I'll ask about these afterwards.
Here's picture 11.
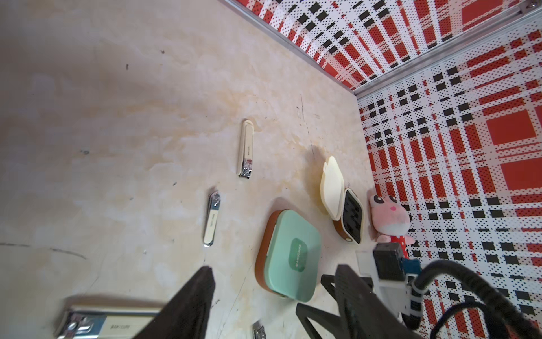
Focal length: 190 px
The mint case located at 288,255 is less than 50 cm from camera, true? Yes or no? Yes.
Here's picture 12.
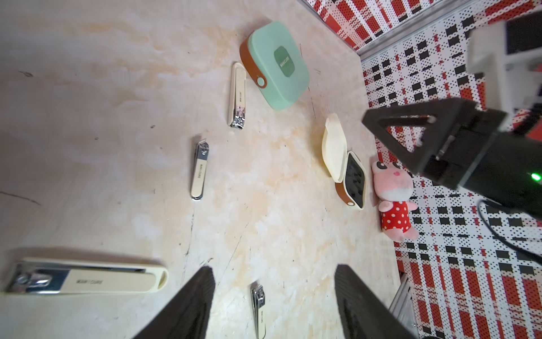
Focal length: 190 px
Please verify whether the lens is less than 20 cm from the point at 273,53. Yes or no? No.
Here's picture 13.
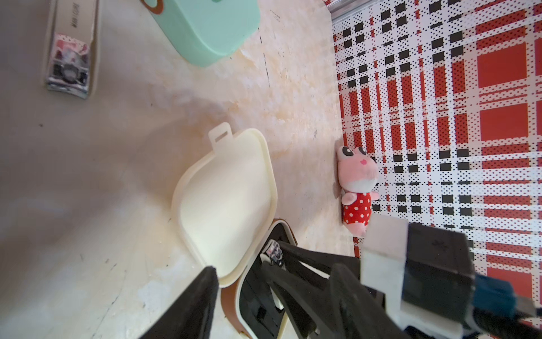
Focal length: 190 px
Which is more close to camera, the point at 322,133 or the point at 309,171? The point at 309,171.
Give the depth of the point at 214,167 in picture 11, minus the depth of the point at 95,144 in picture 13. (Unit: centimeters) 14.0 cm.
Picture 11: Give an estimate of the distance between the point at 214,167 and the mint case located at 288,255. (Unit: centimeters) 15.9 cm.
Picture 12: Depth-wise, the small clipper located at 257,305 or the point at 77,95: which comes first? The point at 77,95.
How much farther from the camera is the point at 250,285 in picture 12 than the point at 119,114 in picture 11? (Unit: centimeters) 3.3 cm.
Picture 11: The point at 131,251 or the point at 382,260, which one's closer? The point at 131,251.
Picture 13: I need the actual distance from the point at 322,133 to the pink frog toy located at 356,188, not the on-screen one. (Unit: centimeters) 14.7 cm.
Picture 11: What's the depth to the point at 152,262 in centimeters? 18.1 cm.
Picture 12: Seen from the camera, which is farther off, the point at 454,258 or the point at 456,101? The point at 454,258.
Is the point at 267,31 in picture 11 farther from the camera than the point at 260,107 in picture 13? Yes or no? Yes.
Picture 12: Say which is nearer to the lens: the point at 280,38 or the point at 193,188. The point at 193,188.
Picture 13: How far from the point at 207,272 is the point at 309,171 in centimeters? 27.8 cm.
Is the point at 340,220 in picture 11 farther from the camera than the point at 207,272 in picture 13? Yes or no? Yes.
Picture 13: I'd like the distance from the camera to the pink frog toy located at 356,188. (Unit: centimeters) 44.5 cm.
